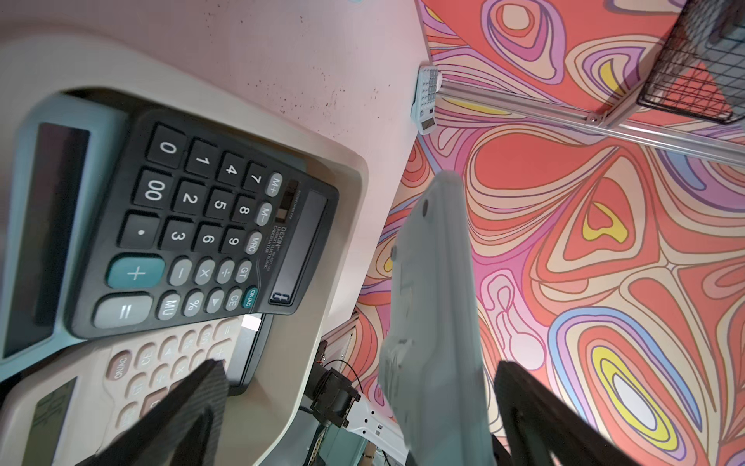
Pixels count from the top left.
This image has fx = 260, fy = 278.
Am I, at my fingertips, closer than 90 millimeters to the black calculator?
no
